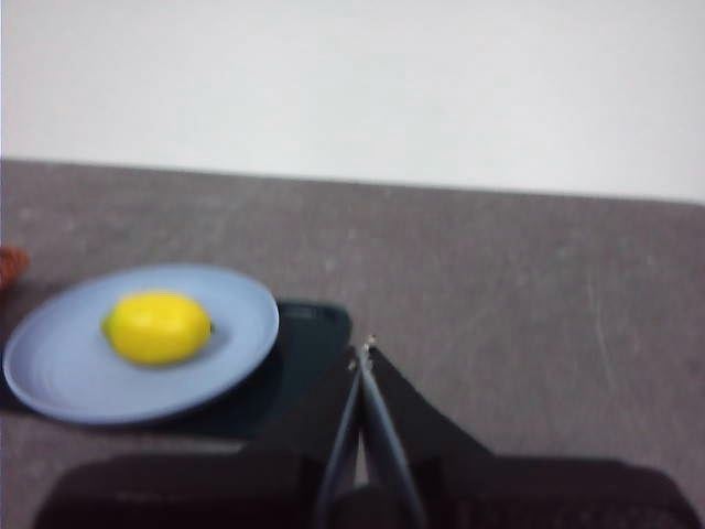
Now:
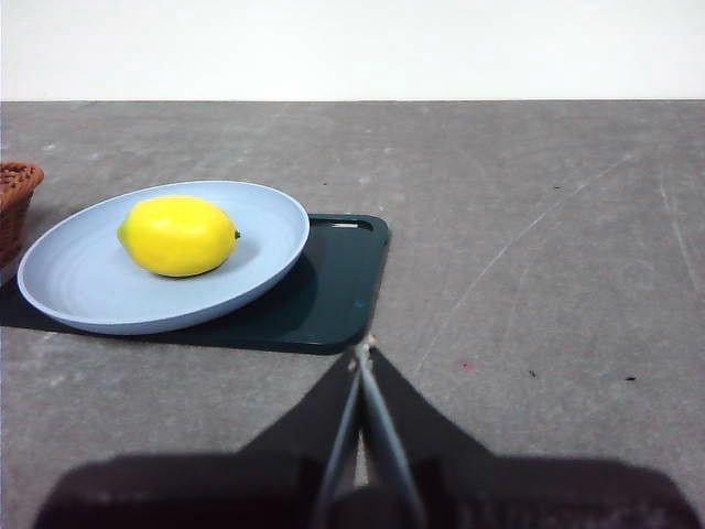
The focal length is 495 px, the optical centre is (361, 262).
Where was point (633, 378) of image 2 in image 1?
hidden
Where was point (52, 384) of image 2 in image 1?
[33, 470]
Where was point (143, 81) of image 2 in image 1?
[121, 148]
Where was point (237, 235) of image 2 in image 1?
[212, 328]
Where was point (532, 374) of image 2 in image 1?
hidden
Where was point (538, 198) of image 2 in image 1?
[483, 292]
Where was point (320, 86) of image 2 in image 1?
[291, 164]
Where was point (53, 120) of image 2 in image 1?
[28, 183]
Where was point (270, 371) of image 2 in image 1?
hidden
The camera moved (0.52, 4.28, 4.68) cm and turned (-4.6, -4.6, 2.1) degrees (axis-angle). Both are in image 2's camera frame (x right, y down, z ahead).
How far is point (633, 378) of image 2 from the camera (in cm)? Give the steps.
Same point in image 1: hidden, so can't triangulate
Depth by eye ≈ 27.7 cm
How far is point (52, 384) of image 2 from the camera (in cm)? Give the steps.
Same point in image 1: (33, 470)
Lens distortion: small
Corrected for the turn = (33, 470) rotated by (4.6, 4.6, -2.1) degrees = (102, 426)
Parallax in x = 102 - 52 = 50 px
Pixels from centre = 102 - 361 = -259 px
Depth = (focal length · move right - pixels from centre · move ahead) / parallax = (495 · 0.52 - (-259) · 4.68) / 50 = (257.4 - (-1212.12)) / 50 = 1469.52 / 50 = 29.4 cm
